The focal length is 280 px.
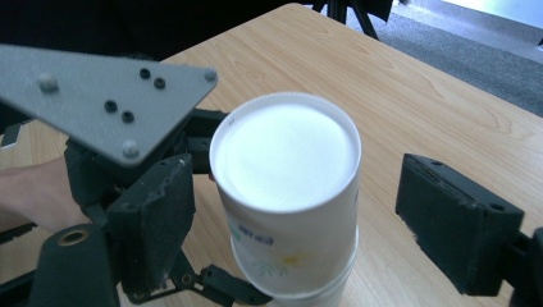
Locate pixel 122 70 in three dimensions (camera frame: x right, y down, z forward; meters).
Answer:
(-0.057, -0.032, 0.107)

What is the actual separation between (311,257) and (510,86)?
1525 mm

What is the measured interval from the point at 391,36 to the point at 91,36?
145.3 centimetres

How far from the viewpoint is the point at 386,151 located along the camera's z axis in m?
0.317

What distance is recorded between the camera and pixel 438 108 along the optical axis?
346mm

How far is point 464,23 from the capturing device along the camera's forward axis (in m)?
1.523

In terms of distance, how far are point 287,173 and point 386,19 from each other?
149.9 cm

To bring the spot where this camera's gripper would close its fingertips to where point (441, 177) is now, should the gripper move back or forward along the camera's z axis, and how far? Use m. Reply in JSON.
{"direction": "back", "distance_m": 0.035}

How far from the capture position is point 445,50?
1.400m

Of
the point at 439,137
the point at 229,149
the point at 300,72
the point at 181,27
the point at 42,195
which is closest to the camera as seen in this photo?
the point at 229,149

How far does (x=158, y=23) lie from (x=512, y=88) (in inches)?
60.63

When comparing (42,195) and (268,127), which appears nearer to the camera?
(268,127)

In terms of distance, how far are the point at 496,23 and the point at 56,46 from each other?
199.7cm

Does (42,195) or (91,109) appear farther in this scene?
(42,195)

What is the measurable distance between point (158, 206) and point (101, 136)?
4.5cm

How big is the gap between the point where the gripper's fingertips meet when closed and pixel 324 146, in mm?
18

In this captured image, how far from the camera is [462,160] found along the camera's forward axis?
11.65 inches

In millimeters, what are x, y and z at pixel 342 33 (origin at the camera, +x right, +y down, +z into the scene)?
(126, -210, 482)

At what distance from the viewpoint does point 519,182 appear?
27.2cm

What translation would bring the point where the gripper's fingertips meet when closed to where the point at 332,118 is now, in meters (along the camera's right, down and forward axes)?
(0.018, -0.024, 0.009)

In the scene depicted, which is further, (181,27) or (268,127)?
(181,27)

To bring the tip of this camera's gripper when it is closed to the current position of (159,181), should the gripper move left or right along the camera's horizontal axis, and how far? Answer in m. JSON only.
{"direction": "left", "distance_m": 0.039}

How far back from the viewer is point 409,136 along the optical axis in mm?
326

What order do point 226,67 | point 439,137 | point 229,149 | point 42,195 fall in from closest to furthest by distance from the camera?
point 229,149, point 42,195, point 439,137, point 226,67

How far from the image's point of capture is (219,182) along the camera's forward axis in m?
0.106

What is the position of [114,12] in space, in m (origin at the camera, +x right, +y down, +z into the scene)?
(-0.594, -0.543, 1.053)

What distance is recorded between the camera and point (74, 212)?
0.566 feet
